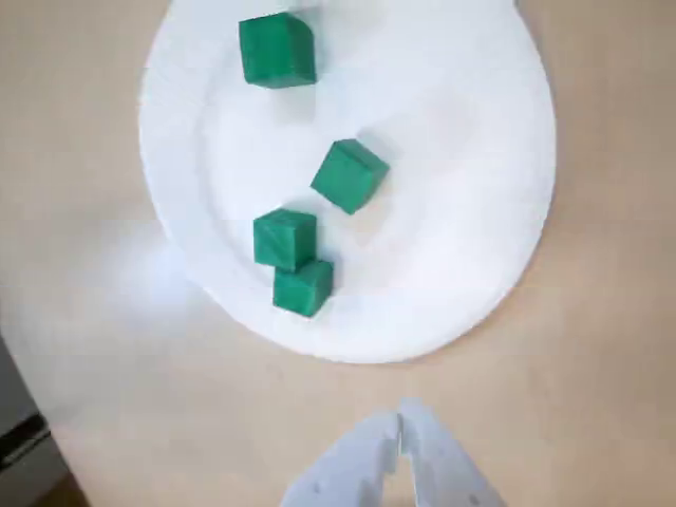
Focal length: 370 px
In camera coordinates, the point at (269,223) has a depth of 19 centimetres.
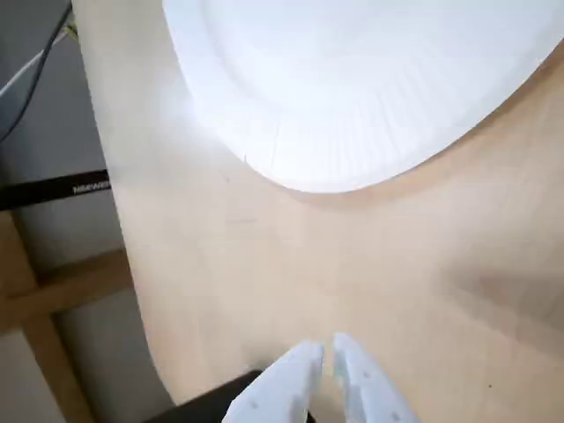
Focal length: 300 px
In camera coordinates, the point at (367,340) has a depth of 15 centimetres.
